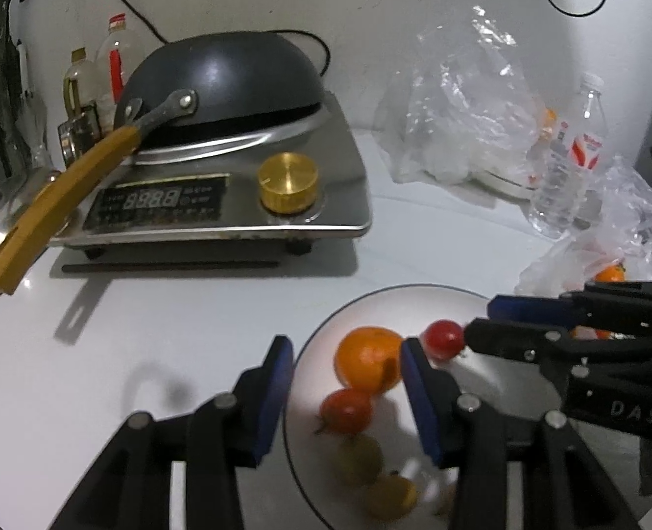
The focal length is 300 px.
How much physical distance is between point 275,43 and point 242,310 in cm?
31.9

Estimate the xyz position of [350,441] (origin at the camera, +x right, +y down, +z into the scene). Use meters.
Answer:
(0.011, 0.084, 0.125)

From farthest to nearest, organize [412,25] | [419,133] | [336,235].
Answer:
[412,25] > [419,133] > [336,235]

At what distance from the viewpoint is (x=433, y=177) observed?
1.306 feet

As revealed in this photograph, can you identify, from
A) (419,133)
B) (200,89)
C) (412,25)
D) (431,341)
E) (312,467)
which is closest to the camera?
(312,467)

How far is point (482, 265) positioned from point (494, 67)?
0.707 feet

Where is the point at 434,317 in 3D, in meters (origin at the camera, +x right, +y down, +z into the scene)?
(0.074, 0.036, 0.194)

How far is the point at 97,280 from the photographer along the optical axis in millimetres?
230

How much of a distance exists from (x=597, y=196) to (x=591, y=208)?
18 mm

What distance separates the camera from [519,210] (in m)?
0.363

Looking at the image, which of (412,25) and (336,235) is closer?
(336,235)

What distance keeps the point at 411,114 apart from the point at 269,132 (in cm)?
17.2

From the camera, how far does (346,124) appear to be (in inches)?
12.39

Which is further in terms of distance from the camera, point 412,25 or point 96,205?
point 412,25

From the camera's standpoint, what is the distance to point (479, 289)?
0.243 meters

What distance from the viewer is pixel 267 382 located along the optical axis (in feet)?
0.293

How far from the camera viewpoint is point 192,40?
25.1 centimetres

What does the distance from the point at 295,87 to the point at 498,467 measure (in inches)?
14.56

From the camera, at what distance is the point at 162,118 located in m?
0.232

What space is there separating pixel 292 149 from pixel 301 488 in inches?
9.69

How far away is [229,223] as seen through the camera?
7.46 inches

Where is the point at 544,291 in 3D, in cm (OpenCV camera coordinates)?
(18.8, 2.2, 20.9)

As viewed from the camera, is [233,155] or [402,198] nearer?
[233,155]
